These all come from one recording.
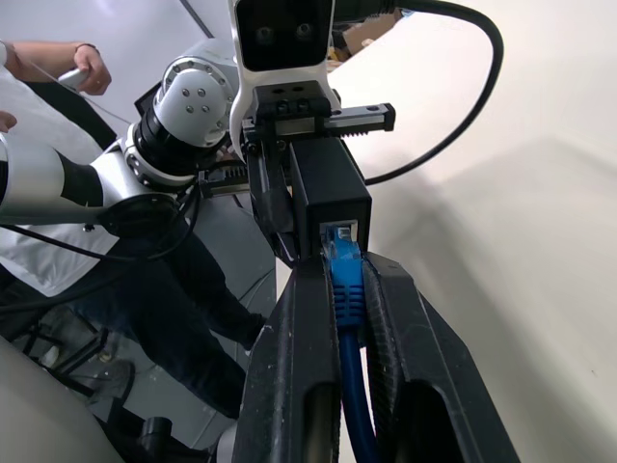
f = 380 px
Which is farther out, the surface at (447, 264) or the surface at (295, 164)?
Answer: surface at (447, 264)
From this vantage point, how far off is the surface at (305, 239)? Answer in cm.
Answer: 12.8
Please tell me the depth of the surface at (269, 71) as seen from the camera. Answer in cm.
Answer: 16.8
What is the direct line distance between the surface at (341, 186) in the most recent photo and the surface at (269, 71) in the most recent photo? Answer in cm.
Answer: 7.5
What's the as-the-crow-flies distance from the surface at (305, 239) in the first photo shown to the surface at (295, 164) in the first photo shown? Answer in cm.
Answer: 2.9
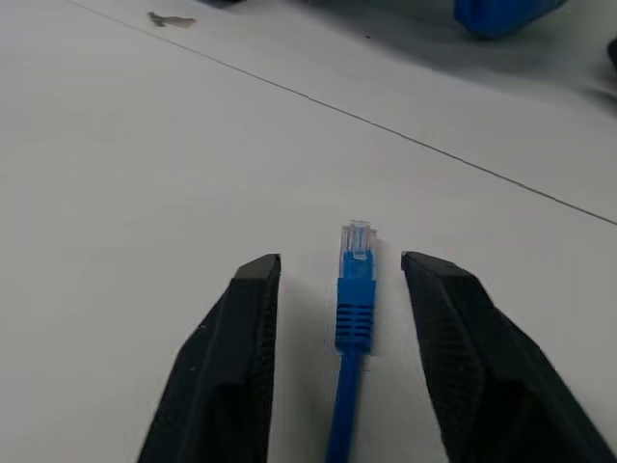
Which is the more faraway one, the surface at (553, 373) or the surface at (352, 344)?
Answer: surface at (352, 344)
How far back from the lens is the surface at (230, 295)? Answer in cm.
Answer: 7.5
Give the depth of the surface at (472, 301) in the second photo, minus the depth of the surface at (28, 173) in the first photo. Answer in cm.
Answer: -19.1
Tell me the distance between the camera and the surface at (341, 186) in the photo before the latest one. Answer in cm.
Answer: 12.6
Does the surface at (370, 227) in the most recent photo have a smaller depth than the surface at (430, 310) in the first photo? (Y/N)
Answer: N.
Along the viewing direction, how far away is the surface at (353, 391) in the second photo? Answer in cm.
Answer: 9.5
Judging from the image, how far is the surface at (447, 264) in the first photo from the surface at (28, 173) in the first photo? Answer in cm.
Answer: 29.4
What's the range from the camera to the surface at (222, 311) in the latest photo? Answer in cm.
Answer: 7.2
